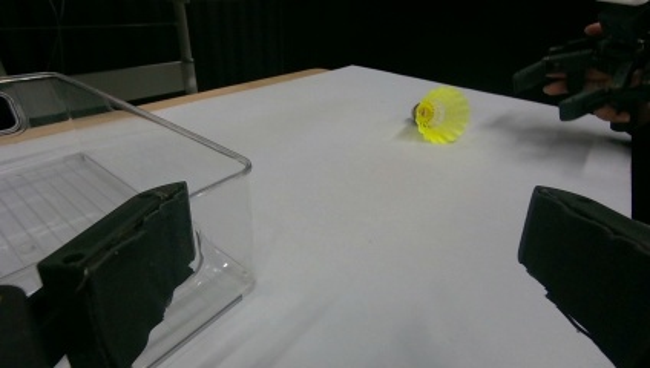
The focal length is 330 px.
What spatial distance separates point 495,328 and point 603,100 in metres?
0.287

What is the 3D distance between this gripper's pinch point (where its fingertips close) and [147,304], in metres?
0.067

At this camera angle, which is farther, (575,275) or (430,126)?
(430,126)

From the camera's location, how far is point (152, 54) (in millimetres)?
1114

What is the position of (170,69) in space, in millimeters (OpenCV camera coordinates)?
(-470, -349, 1008)

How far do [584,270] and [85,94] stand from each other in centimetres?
32.0

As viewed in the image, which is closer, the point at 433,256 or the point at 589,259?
the point at 589,259

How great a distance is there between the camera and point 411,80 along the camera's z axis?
64.8 centimetres

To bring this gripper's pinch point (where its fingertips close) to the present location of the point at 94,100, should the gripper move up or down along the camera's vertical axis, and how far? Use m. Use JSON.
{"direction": "up", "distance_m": 0.071}

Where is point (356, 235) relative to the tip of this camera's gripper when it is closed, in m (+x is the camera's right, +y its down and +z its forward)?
(0.013, 0.029, 0.126)

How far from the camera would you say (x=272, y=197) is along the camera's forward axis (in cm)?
27.6

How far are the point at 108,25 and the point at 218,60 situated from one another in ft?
1.106

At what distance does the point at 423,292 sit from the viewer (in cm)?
19.9

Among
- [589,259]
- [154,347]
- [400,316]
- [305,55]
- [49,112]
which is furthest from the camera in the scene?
[305,55]

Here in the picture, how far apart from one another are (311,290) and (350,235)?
5.8 cm

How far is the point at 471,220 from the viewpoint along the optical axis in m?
0.265

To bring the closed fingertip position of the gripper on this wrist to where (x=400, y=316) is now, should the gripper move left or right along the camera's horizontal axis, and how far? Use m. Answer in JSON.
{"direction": "right", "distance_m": 0.032}

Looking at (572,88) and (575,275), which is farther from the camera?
(572,88)

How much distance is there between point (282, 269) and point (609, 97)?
35.8cm

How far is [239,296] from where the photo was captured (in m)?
0.187

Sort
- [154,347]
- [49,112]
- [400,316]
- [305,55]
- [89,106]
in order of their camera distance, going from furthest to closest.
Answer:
1. [305,55]
2. [49,112]
3. [89,106]
4. [400,316]
5. [154,347]

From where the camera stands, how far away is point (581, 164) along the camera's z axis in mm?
367

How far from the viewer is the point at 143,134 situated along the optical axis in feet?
0.708

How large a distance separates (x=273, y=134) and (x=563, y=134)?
0.389 metres

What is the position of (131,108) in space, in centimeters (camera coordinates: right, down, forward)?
(-12.6, -5.0, 21.5)

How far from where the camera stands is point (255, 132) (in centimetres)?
39.1

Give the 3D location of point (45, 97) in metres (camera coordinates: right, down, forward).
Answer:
(-0.245, -0.076, 0.289)
